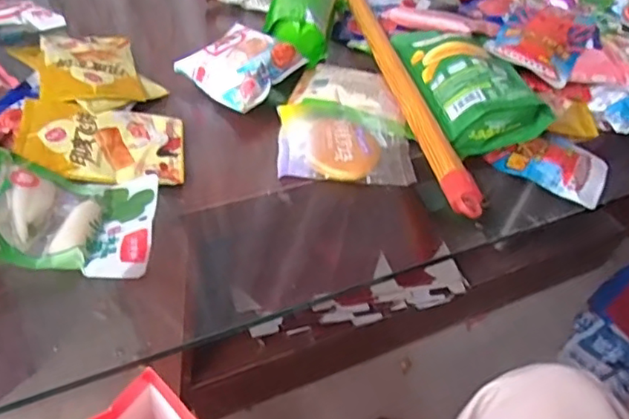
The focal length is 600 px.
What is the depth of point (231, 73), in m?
0.639
